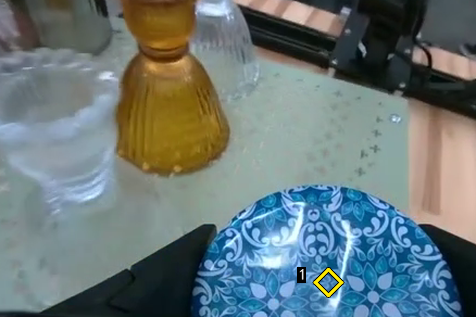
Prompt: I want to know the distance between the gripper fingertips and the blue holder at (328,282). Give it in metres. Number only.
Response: 0.025

